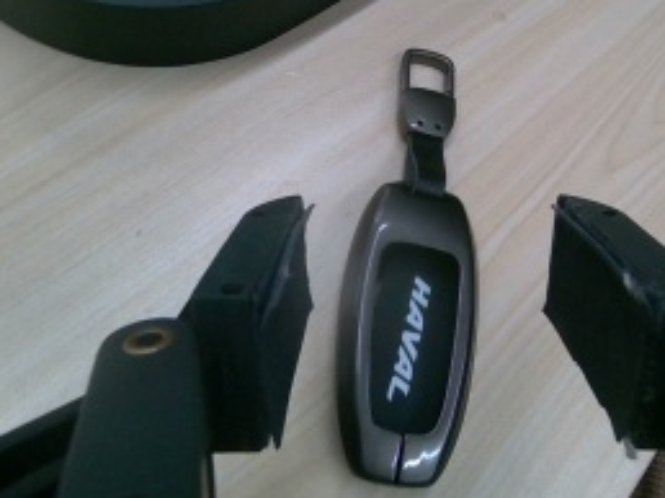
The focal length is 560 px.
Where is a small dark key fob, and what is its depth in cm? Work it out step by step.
Location: (408, 287)
Opposite edges: (349, 262), (475, 271)
Apparent span = √((475 - 349)² + (271 - 262)²) = 126 px
True span ≈ 3.8 cm
Depth = focal length · true span / apparent span = 560 · 3.8 / 126 = 16.9 cm
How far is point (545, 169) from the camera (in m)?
0.217
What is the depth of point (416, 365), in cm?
15.7
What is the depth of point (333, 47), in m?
0.216
